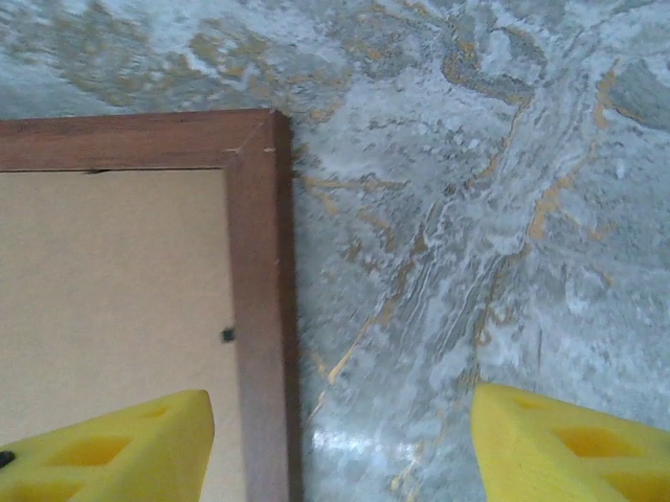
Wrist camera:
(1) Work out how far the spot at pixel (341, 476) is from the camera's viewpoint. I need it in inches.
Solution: 5.5 inches.
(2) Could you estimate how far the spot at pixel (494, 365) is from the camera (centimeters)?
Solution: Close to 12.3 centimeters.
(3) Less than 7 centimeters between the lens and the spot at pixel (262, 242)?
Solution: no
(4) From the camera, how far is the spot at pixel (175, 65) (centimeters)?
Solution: Approximately 12.4 centimeters.
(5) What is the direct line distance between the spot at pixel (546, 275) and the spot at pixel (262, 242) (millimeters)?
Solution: 82 millimeters
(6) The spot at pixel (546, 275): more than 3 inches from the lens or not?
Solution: yes
